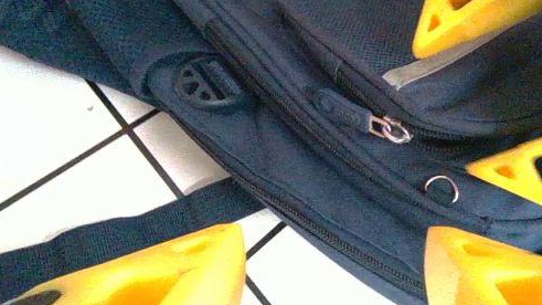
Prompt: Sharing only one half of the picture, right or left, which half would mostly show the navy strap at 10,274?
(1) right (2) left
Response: (2)

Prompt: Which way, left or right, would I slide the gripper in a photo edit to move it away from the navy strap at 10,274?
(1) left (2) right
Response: (2)

